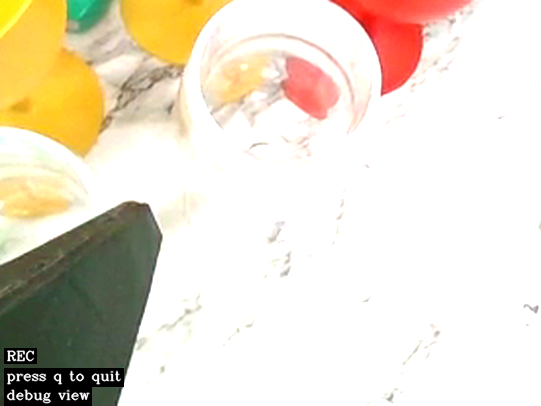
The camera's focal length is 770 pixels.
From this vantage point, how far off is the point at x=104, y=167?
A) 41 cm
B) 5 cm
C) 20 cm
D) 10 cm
A
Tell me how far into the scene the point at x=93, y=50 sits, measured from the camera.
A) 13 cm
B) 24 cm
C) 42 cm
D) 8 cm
C
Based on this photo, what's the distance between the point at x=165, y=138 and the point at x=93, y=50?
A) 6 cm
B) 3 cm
A
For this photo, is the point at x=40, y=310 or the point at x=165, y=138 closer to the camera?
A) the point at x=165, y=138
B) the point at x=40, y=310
B
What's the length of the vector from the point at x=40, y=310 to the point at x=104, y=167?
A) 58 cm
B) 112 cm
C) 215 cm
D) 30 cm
D
